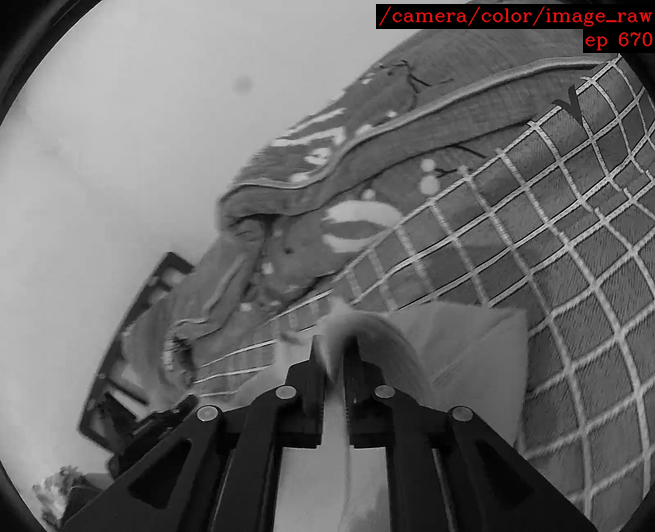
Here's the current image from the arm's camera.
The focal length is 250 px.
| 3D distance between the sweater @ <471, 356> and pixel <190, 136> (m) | 0.894 |
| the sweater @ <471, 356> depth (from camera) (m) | 0.135 |
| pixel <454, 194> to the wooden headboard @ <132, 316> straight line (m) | 1.174 |
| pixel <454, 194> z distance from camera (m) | 0.201 |
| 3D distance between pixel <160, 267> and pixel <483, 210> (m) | 1.267 |
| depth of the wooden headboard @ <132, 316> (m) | 0.821 |
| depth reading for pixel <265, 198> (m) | 0.331 |
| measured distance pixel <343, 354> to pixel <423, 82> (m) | 0.285 |
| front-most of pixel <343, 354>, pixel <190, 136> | pixel <343, 354> |
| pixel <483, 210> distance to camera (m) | 0.189 |
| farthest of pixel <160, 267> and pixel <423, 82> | pixel <160, 267> |
